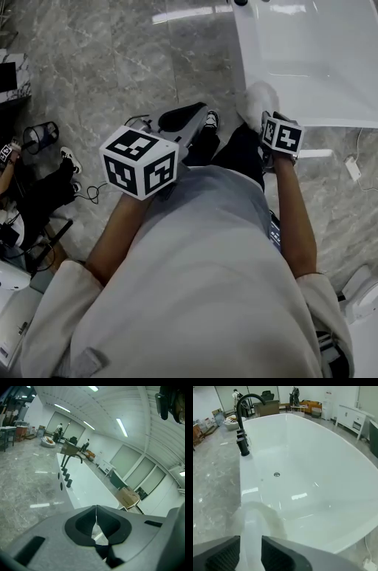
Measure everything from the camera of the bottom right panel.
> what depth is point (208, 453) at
Around 162 cm
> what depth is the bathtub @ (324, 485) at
Around 82 cm
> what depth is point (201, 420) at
Around 299 cm
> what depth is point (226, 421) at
Around 251 cm
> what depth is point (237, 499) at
Around 83 cm
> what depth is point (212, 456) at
Around 150 cm
